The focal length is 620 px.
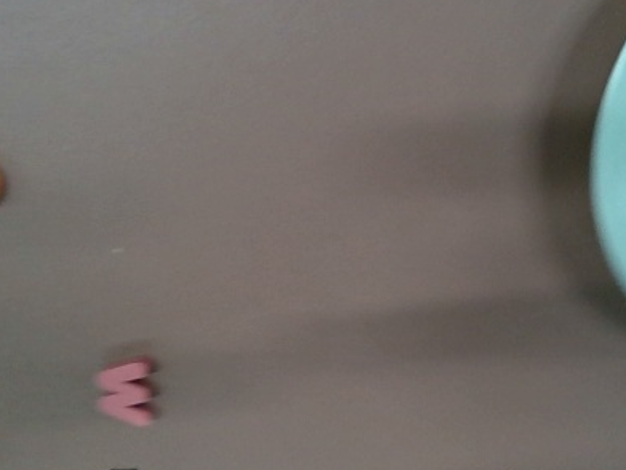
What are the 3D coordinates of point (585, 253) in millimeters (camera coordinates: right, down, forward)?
(125, 8, 273)

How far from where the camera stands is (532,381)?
295 mm

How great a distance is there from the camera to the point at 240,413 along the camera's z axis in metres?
0.313

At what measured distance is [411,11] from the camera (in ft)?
0.818

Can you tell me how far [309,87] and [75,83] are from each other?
0.098 m

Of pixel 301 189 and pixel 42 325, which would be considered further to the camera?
pixel 42 325

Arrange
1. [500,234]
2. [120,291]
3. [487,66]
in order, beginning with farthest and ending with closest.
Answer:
1. [120,291]
2. [500,234]
3. [487,66]

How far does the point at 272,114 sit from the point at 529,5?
114 mm

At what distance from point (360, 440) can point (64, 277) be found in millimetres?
164

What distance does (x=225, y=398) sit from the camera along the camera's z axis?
312 millimetres

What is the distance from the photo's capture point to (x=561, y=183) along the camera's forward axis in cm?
26.4

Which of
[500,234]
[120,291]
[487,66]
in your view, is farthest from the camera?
[120,291]

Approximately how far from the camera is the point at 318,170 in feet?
0.893

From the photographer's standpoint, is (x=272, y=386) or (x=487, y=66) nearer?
(x=487, y=66)

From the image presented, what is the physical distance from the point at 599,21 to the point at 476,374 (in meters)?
0.168

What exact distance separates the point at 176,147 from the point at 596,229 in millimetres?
190

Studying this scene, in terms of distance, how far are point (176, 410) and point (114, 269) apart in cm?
7.9

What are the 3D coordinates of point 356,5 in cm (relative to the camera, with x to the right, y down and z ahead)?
(1.8, -9.2, 25.1)

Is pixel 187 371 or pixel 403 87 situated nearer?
pixel 403 87

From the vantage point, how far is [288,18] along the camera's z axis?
25.4 centimetres

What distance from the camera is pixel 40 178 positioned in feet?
0.932

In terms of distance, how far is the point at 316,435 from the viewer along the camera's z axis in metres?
0.314

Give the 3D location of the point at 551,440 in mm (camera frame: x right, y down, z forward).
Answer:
(123, 106, 304)
